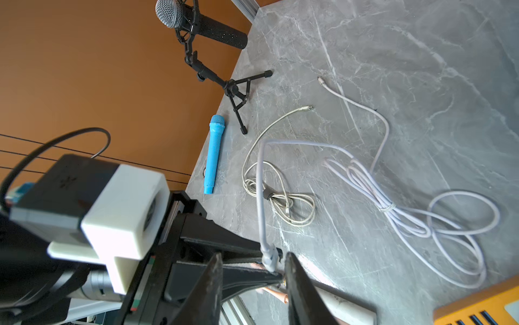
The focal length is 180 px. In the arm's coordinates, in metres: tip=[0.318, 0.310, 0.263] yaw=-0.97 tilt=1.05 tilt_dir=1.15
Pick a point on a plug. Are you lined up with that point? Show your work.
Plug: at (269, 257)
Where the gripper would land, going straight down: (371, 245)
Error right in the picture ≈ -0.023 m
Error up in the picture ≈ -0.002 m
Picture right, in the arm's axes = (cos(yaw), sin(yaw)) = (cos(-0.97), sin(-0.97)) = (0.565, -0.825)
Picture up, in the arm's axes = (-sin(yaw), cos(yaw)) = (0.825, 0.565)
Move = error right * picture right + error up * picture up = -0.023 * (0.565, -0.825) + (-0.002) * (0.825, 0.565) = (-0.015, 0.018) m
Goal = tip + move = (0.318, 0.310) + (-0.015, 0.018) = (0.303, 0.328) m
Distance to move = sqrt((-0.015)^2 + 0.018^2) = 0.023 m
Lined up (within 0.02 m)? 0.023 >= 0.02, so no
